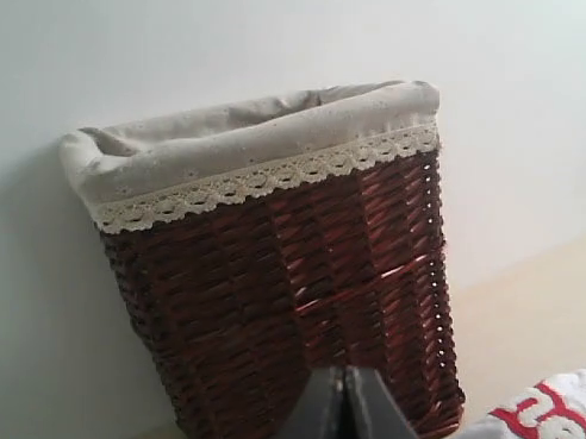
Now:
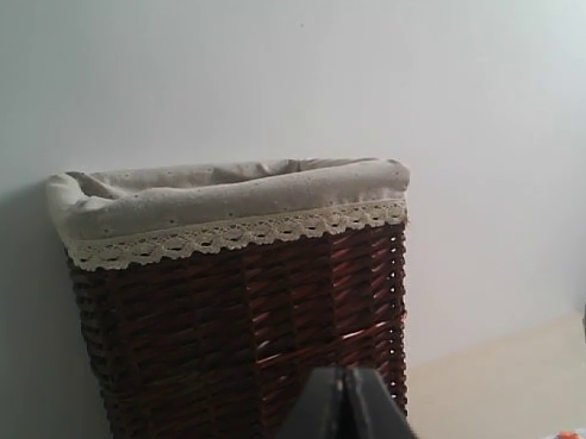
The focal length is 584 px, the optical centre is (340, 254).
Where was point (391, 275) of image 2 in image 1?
[427, 206]
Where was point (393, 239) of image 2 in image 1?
[427, 168]
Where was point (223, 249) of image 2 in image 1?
[248, 198]
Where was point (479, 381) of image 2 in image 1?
[526, 302]
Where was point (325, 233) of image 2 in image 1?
[354, 170]
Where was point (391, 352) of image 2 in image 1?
[433, 285]
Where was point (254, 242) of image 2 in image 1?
[279, 187]
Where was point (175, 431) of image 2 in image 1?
[223, 384]
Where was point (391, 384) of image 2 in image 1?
[436, 318]
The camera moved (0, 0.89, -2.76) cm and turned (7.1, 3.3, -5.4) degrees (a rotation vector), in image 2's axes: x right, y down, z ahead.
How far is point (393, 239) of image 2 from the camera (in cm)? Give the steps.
Match in image 1: (427, 168)
Lens distortion: small
With the camera's turn undone = (427, 168) rotated by (-7.1, -3.3, 5.4) degrees = (396, 248)
Parallax in y = 248 - 239 = 9 px, too small to triangulate
Depth by eye ≈ 57.8 cm
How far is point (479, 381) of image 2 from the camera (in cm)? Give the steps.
Match in image 1: (526, 302)
Lens distortion: small
With the camera's turn undone = (526, 302) rotated by (-7.1, -3.3, 5.4) degrees = (484, 390)
Parallax in y = 390 - 381 = 9 px, too small to triangulate
Depth by eye ≈ 89.2 cm
